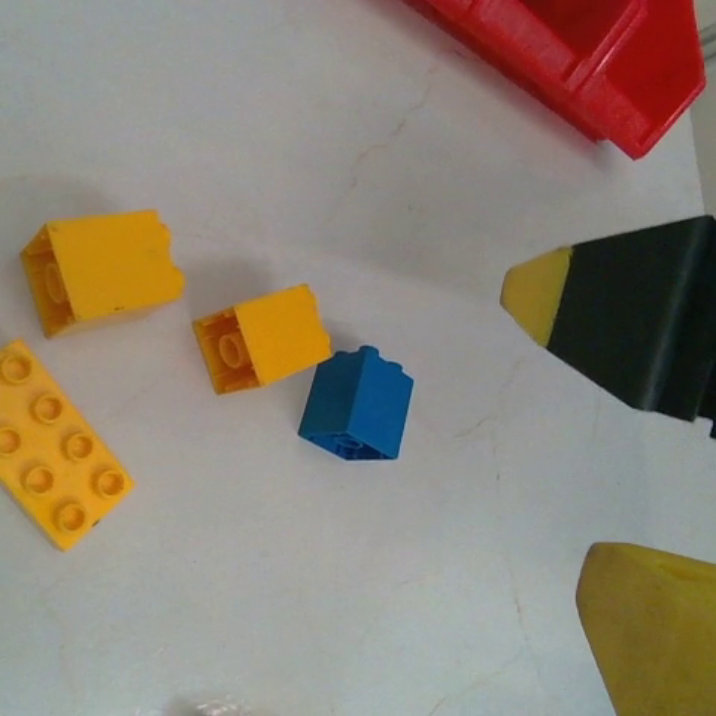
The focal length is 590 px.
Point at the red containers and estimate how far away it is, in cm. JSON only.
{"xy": [573, 52], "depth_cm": 39.4}
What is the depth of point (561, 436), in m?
0.396
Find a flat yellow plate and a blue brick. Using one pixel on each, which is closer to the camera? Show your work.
Flat yellow plate: at (30, 442), depth ≈ 18.4 cm
Blue brick: at (357, 403), depth ≈ 24.1 cm
Compare the depths: 18.4 < 24.1
Answer: flat yellow plate
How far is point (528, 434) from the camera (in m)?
0.371
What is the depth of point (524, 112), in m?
0.431
